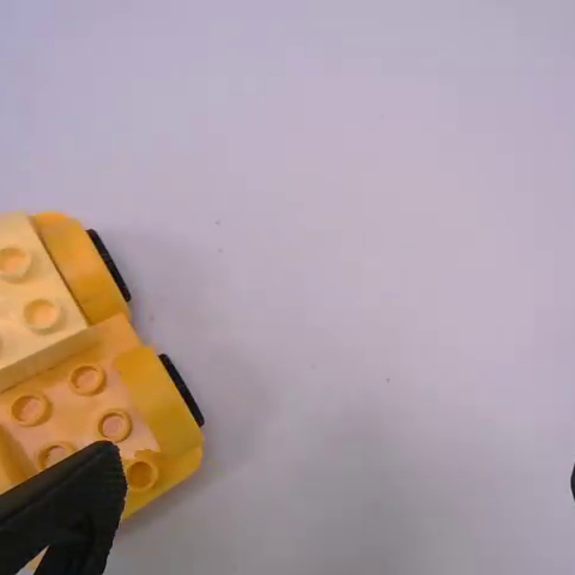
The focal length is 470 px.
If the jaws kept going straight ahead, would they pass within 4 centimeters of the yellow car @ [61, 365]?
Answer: No
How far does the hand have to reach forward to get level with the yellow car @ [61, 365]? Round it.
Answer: The yellow car @ [61, 365]: 4 centimeters.
